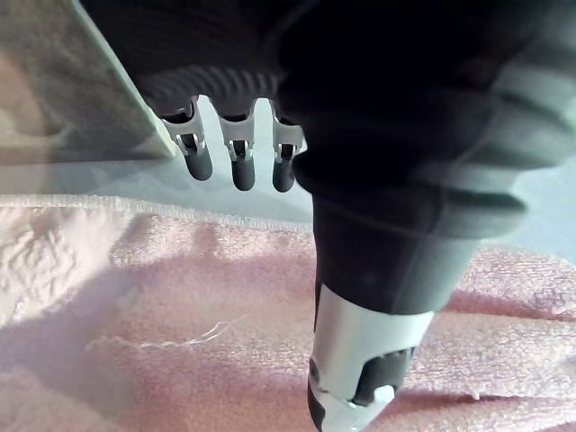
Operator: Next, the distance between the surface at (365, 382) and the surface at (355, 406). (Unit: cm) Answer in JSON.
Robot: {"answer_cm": 1.1}
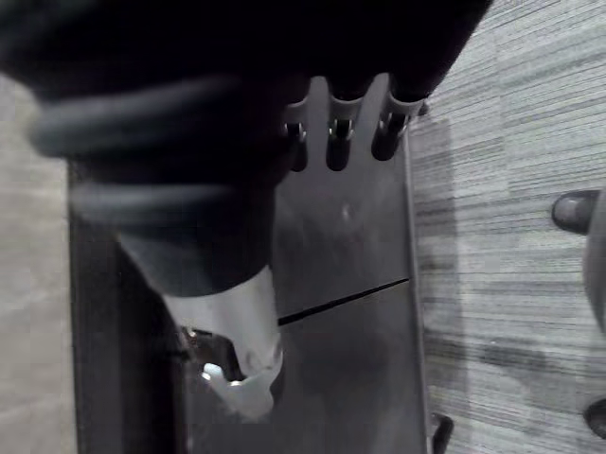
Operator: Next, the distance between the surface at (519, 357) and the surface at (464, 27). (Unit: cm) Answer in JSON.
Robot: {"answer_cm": 61.8}
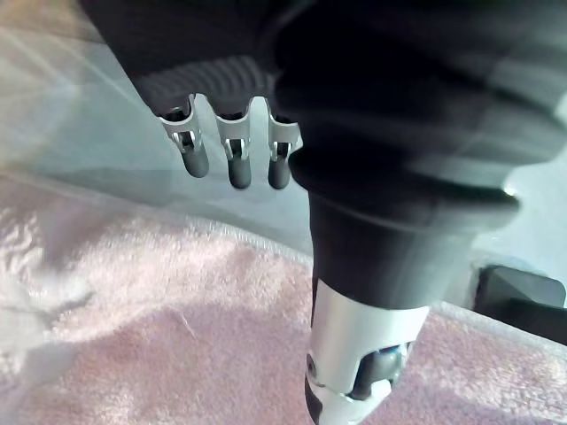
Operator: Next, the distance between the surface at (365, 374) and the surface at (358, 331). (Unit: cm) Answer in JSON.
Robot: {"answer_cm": 1.6}
